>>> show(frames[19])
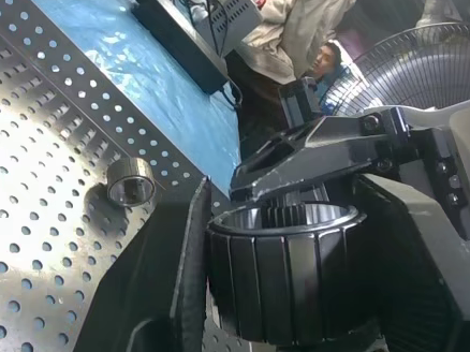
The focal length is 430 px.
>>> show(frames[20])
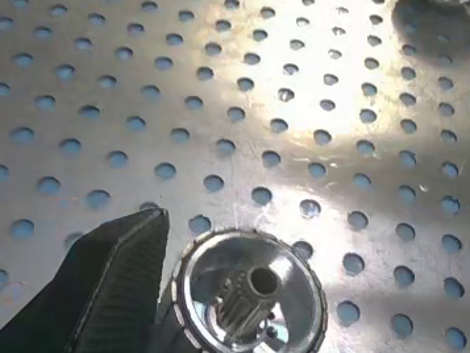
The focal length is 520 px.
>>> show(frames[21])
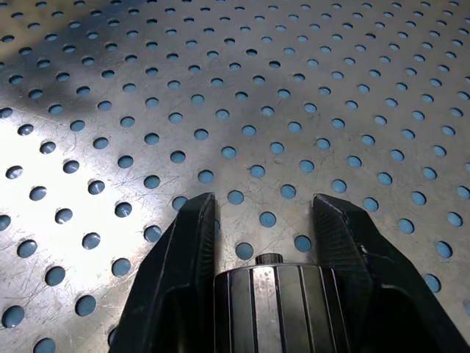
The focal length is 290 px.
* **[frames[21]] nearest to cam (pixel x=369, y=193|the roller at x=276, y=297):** The roller at x=276, y=297.
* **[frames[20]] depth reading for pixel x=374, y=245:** 14.7 centimetres.
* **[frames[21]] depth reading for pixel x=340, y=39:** 16.1 centimetres.
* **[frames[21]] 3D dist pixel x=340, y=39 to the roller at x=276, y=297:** 14.8 centimetres.
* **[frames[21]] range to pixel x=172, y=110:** 12.7 centimetres.
